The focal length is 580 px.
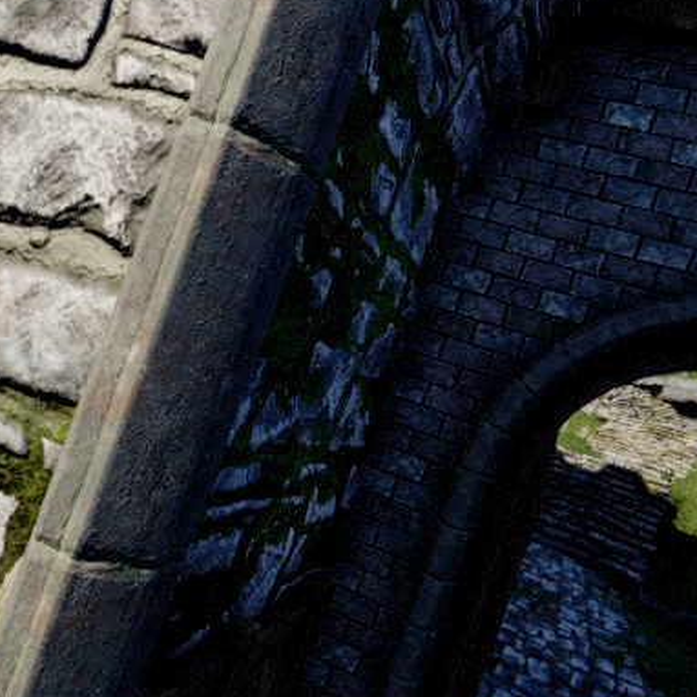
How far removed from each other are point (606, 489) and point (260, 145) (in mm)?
13504

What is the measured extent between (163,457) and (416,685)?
2929 millimetres

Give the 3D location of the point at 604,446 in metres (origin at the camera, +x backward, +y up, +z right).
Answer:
(-18.40, -3.28, 8.62)

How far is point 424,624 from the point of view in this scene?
376 centimetres

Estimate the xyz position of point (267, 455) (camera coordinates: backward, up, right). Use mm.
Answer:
(-2861, -526, -375)

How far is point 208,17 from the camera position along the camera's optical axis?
2.25m

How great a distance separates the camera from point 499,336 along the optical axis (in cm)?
420

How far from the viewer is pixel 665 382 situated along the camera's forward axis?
2344 cm

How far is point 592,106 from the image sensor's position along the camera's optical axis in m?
4.28

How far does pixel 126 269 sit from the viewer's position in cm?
219

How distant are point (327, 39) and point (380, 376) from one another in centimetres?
245

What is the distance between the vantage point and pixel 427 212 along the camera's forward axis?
3.95 meters

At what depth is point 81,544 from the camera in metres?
1.77

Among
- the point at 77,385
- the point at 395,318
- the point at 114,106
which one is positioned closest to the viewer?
the point at 77,385

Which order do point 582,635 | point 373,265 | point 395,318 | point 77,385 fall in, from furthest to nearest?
point 582,635 → point 395,318 → point 373,265 → point 77,385

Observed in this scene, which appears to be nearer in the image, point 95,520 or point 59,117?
point 95,520

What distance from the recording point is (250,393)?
8.38 feet

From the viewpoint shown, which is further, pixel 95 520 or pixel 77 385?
pixel 77 385

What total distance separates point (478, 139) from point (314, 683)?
4.17 metres

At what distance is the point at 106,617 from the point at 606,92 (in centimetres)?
450

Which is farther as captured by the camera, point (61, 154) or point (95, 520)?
point (61, 154)

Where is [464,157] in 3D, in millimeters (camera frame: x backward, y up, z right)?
(-4188, 1336, 845)

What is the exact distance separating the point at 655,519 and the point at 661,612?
8.97ft
